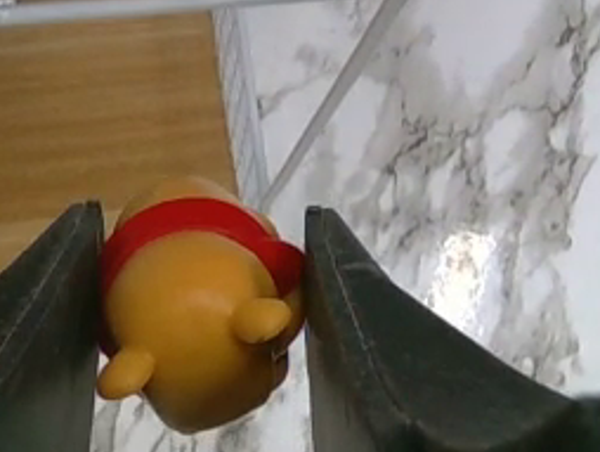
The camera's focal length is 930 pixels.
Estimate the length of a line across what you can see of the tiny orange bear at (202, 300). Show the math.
Physical size: about 3.6 cm
Opposite edges: (197, 432), (207, 181)
Size in the image = sqrt((207 - 197)^2 + (432 - 181)^2) = 251 px
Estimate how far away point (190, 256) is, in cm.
11.6
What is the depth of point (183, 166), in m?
0.40
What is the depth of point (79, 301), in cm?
11.8
